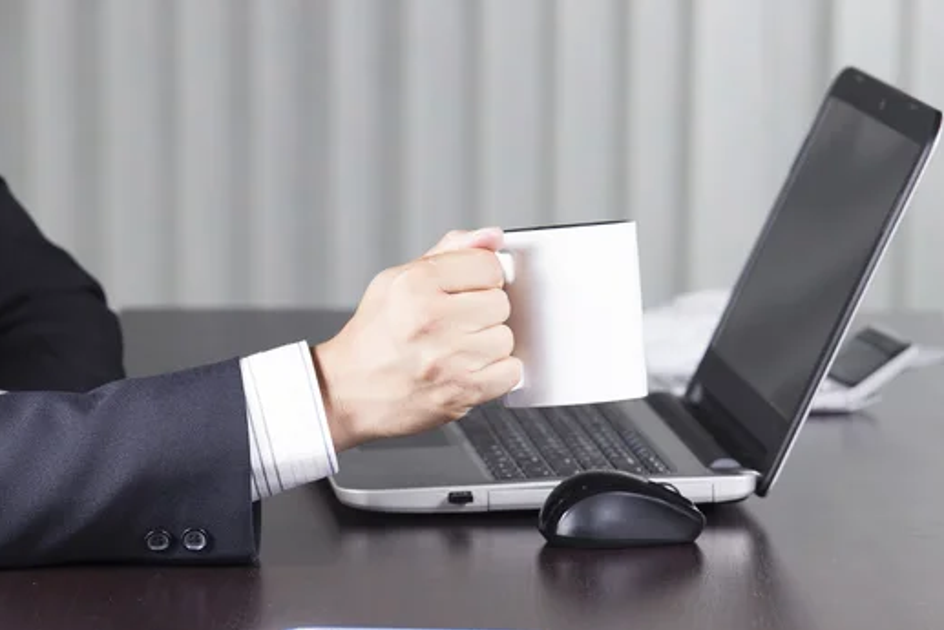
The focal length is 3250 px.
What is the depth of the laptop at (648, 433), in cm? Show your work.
Opposite edges: (375, 511), (918, 100)
Physical size ≈ 42.5 cm
Size in pixels = √((918 − 375)² + (511 − 100)²) = 681 px
Depth = focal length × physical size / size in pixels = 3250 × 42.5 / 681 = 202.8 cm
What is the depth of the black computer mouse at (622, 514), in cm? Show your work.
Opposite edges: (538, 516), (704, 516)
Physical size ≈ 9.4 cm
Size in pixels = 704 − 538 = 166 px
Depth = focal length × physical size / size in pixels = 3250 × 9.4 / 166 = 184.0 cm
